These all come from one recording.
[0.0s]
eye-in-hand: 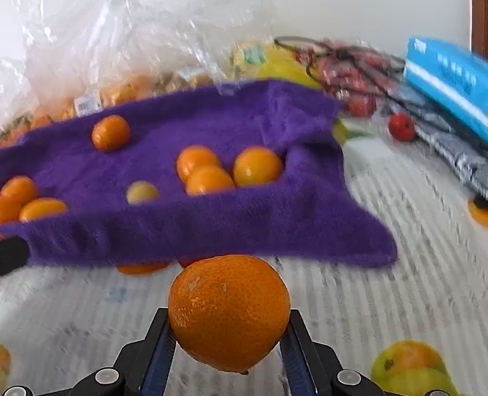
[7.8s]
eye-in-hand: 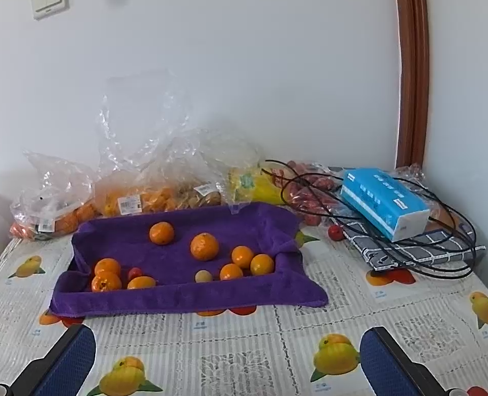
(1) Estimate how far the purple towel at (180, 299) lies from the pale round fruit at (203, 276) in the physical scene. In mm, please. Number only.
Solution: 49
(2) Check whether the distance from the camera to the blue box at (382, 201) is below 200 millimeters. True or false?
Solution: false
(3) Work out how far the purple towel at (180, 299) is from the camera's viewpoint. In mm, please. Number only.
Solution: 378
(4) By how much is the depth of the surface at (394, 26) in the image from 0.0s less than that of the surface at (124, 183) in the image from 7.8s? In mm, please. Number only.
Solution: 158
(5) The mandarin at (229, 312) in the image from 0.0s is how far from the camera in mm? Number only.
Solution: 88
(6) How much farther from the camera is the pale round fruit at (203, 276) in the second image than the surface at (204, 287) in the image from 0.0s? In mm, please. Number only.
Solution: 320
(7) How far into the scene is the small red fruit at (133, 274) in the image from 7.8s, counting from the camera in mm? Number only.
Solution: 424
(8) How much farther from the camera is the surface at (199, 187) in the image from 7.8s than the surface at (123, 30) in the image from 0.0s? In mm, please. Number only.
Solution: 300
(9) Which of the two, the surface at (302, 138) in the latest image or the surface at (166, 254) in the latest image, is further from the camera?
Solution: surface at (302, 138) in the latest image
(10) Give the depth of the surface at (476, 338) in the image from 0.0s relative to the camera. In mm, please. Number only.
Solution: 114
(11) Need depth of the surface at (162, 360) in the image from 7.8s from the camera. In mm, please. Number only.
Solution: 315
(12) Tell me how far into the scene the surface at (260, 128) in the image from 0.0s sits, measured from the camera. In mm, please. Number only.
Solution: 292
